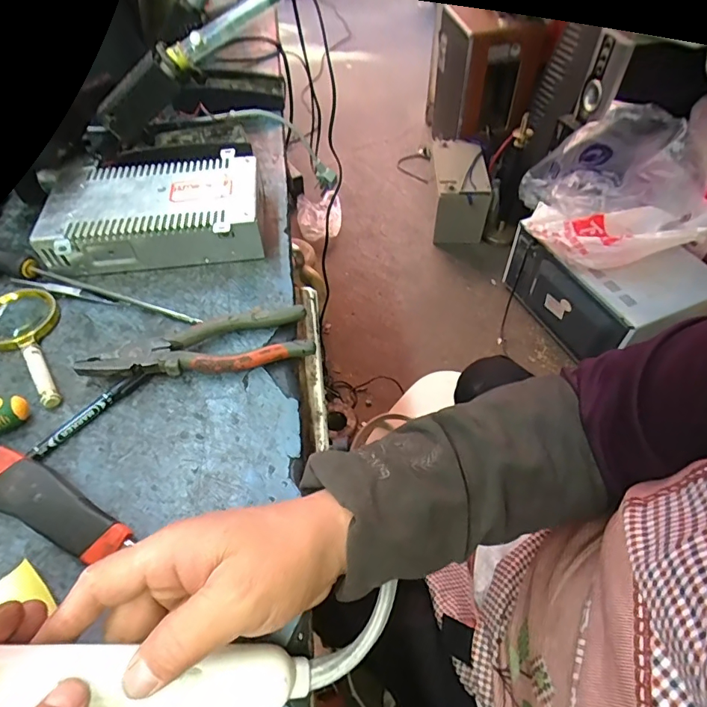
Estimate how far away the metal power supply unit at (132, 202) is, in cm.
50.0
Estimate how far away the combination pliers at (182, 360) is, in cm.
40.4
